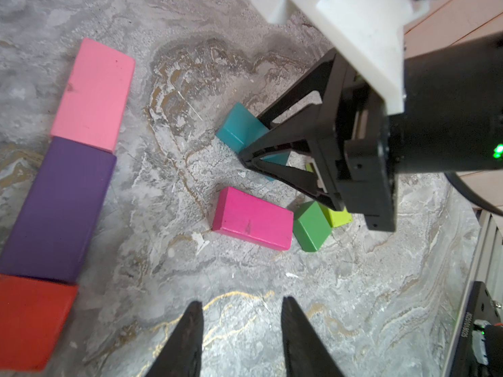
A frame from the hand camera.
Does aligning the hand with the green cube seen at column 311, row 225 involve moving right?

yes

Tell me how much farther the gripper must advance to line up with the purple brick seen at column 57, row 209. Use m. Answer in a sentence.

Ignoring sideways offset, the purple brick seen at column 57, row 209 is ahead of the fingertips along the gripper's pointing direction by 0.025 meters.

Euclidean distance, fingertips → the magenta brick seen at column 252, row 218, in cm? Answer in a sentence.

The distance from the fingertips to the magenta brick seen at column 252, row 218 is 6.7 centimeters.

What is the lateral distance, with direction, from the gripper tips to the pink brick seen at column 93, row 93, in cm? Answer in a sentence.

The horizontal offset in the image from the tool tip to the pink brick seen at column 93, row 93 is 8.1 centimeters left.

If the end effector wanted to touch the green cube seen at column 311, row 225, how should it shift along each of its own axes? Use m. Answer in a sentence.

Using the gripper's own axes, the move from the fingertips to the green cube seen at column 311, row 225 is 0.056 meters right, 0.028 meters down and 0.087 meters forward.

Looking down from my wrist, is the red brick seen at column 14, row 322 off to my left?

yes

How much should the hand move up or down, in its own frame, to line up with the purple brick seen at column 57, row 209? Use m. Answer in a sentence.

The TCP, moving up or down in the tool frame to center on the purple brick seen at column 57, row 209, needs to go 0.029 meters up.

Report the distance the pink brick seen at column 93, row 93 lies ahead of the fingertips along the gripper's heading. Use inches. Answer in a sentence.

Looking down the gripper's axis, the fingertips are behind the pink brick seen at column 93, row 93 by 2.7 inches.

